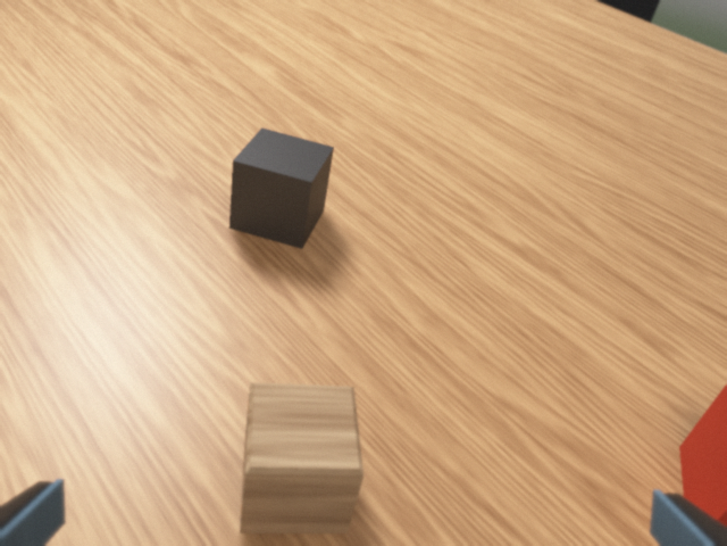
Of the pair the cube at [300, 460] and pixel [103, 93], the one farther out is pixel [103, 93].
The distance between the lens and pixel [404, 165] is 0.42 m.
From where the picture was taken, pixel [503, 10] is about 0.75 m away.
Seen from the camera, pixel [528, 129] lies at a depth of 0.50 m.
